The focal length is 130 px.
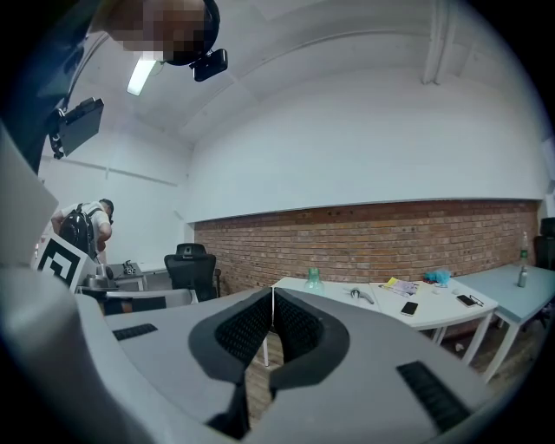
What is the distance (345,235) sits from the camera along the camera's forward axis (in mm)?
1071

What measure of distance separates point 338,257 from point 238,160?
1.631 metres

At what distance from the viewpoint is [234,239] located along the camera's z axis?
5.675 feet

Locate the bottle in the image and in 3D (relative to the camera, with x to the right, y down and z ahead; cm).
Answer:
[312,280], at (22.7, 31.8, 72.2)

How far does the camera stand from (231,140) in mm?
1705

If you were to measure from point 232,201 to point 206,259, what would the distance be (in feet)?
2.474

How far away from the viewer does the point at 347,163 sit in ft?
3.135

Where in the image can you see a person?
[101,231]

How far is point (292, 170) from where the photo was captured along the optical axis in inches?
47.24

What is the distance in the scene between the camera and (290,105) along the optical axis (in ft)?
4.084

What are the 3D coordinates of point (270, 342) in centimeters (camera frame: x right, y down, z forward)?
(-4.3, 129.6, 118.7)

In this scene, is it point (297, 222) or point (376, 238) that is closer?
point (376, 238)

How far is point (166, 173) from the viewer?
1894 millimetres

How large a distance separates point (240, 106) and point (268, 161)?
1267mm

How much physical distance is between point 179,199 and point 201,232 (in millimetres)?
817

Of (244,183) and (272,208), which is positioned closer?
(272,208)

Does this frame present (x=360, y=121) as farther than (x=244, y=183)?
No

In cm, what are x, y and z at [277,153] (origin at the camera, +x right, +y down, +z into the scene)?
(4.2, -78.8, 129.4)

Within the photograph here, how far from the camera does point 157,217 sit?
5.885 feet
